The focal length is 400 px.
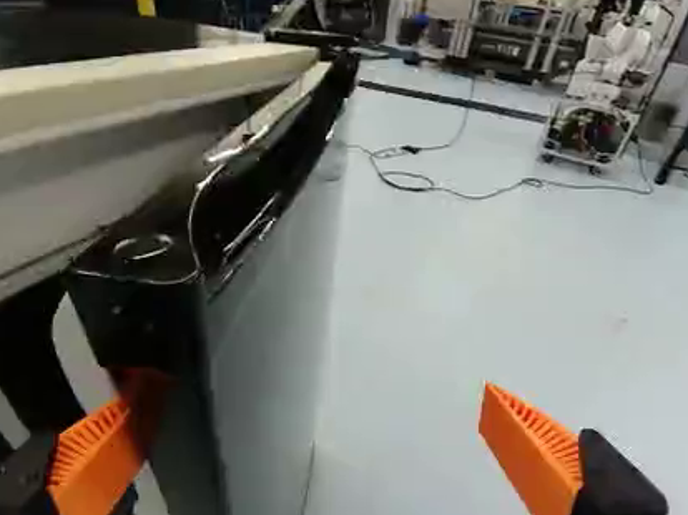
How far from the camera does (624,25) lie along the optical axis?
2.372 m

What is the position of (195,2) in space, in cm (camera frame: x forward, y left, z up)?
(396.0, 140.6, 238.0)

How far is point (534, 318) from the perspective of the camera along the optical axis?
1.421 metres

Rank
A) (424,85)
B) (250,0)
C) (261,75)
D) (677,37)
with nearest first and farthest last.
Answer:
(261,75)
(677,37)
(424,85)
(250,0)

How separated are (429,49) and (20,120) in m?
7.309

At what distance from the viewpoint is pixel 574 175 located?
9.294 feet

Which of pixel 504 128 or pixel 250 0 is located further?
pixel 250 0

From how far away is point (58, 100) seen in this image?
0.224 metres

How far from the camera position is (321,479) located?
80.6cm

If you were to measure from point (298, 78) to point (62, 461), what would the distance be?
1.243ft

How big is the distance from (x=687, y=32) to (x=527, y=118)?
1301mm

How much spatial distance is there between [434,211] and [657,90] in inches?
92.18

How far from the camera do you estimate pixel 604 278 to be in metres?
1.717

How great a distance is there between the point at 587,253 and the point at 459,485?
1.462m

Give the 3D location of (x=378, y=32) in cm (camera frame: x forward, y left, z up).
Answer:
(776.1, -60.7, 405.3)

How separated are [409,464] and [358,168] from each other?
1.920 metres

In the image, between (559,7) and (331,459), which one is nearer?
(331,459)

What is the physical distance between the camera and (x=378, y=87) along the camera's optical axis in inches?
184.82

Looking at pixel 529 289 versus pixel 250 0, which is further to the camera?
pixel 250 0

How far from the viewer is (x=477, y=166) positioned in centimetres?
275.0

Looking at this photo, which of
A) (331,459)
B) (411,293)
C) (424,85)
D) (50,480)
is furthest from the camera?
(424,85)

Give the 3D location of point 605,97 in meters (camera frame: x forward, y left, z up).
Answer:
(2.705, -1.663, 1.007)

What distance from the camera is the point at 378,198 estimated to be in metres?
2.138
